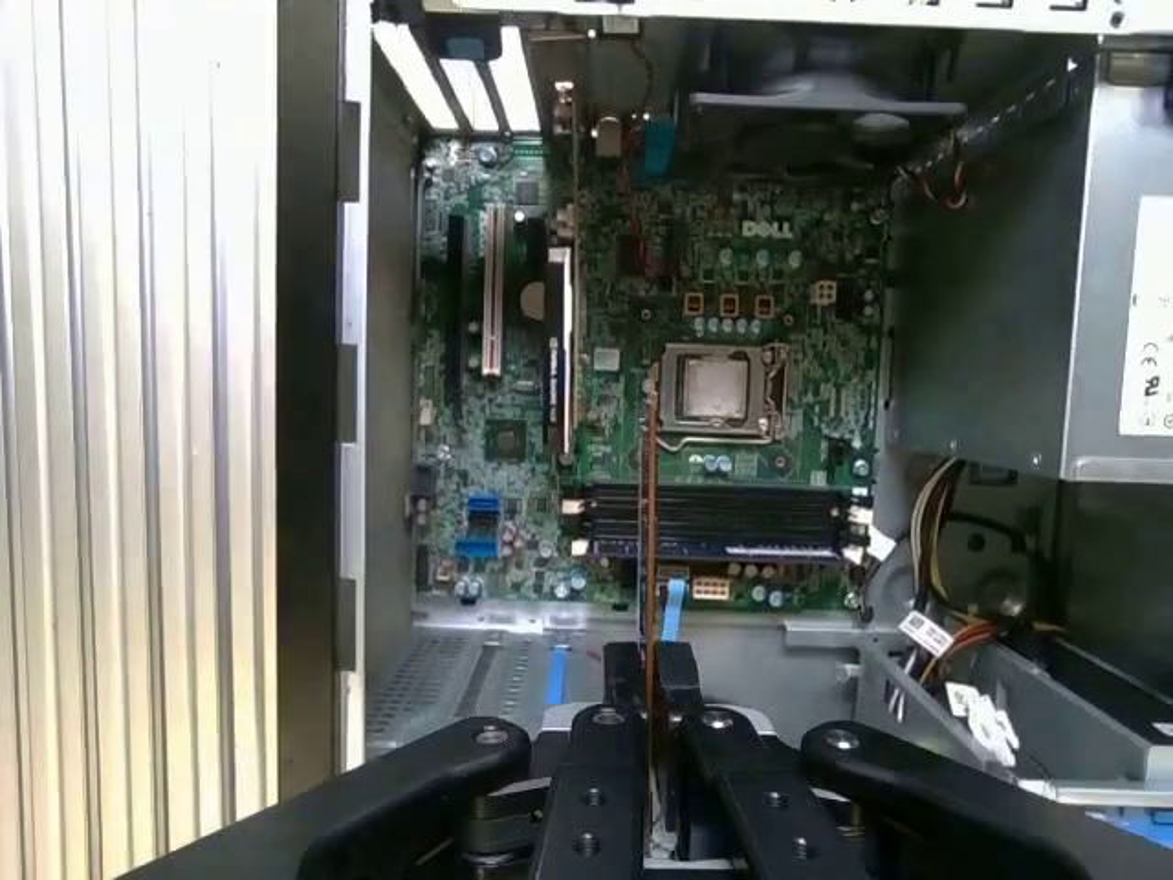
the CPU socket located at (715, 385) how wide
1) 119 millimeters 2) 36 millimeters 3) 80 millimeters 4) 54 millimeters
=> 4
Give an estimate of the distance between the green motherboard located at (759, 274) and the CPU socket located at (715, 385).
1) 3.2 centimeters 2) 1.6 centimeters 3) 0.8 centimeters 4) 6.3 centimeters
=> 4
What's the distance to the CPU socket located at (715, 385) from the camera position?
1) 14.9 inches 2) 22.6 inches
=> 1
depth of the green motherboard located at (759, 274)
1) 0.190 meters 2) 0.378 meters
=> 2
